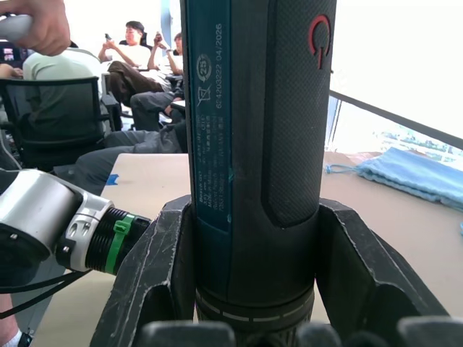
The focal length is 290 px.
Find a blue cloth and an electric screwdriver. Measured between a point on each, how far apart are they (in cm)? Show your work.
Blue cloth: at (414, 173), depth ≈ 59.9 cm
Electric screwdriver: at (257, 70), depth ≈ 5.9 cm
Offset in the image plane ≈ 37.2 cm
Depth offset = 59.9 − 5.9 = 54.0 cm
Straight-line distance = √(offset in the image plane² + depth offset²) = √(37.2² + 54.0²) = 65.6 cm
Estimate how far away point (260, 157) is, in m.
0.06
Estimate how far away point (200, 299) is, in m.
0.09
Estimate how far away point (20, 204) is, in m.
0.21
